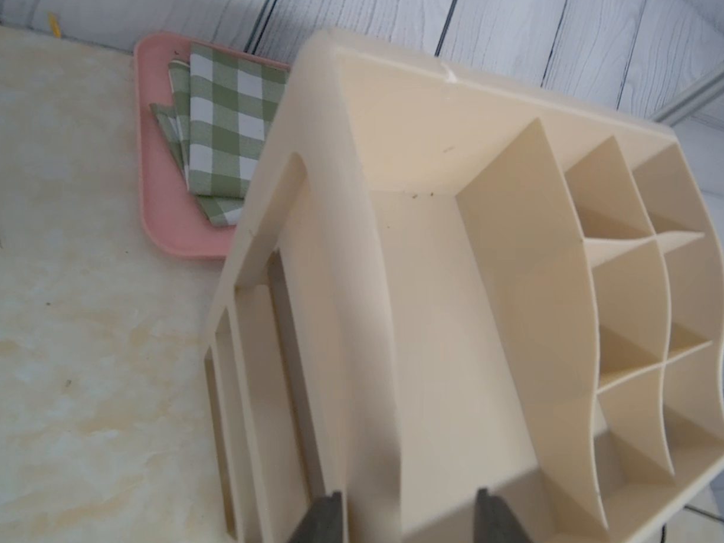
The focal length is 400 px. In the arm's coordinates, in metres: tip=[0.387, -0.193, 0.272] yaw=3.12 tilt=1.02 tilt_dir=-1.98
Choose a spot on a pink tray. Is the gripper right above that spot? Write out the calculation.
Pink tray: pixel (177, 226)
Spot straight below the gripper: (286, 498)
Gap right in the picture ≈ -0.066 m
Gap up in the picture ≈ 0.188 m
Picture right, in the arm's axes = (cos(yaw), sin(yaw)) = (cos(3.12), sin(3.12)) = (-1.000, 0.022)
Picture up, in the arm's axes = (-sin(yaw), cos(yaw)) = (-0.022, -1.000)
Move = gap right * picture right + gap up * picture up = -0.066 * (-1.000, 0.022) + 0.188 * (-0.022, -1.000) = (0.062, -0.189) m
Target = tip + move = (0.387, -0.193) + (0.062, -0.189) = (0.449, -0.382) m
Distance to move = sqrt(0.062^2 + (-0.189)^2) = 0.199 m
Lined up (within 0.02 m)? 0.199 >= 0.02, so no
